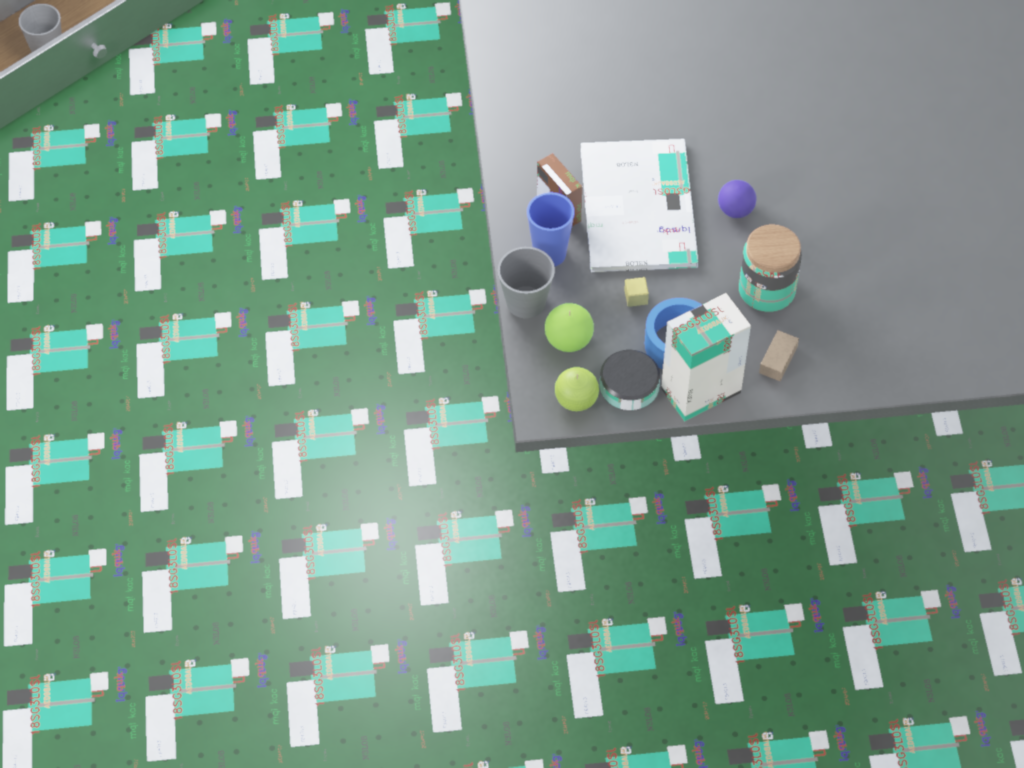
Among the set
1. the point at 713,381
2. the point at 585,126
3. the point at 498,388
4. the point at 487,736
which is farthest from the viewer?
the point at 498,388

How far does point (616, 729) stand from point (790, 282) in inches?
36.06

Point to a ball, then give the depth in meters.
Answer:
[737, 199], 3.420 meters

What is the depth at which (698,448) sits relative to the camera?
413.2 cm

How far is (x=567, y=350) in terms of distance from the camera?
130.38 inches

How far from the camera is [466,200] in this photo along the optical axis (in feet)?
14.530

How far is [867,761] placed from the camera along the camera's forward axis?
3.811 metres

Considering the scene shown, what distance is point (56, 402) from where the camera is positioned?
4.190 m

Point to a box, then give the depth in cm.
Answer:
(705, 356), 315.4 cm

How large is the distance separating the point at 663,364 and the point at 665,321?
0.076 meters

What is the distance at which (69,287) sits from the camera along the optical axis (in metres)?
4.325

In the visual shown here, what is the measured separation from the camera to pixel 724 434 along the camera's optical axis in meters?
4.147

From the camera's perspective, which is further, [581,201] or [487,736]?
[487,736]

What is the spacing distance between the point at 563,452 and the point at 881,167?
2.932ft

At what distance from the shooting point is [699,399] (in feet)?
10.648

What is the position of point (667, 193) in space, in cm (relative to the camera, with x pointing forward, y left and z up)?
(347.3, -23.3, 28.5)

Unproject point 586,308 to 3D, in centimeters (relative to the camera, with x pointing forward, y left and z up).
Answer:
(337.9, -10.8, 11.0)

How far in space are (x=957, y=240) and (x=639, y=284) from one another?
1.597 feet

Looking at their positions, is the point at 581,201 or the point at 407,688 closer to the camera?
the point at 581,201
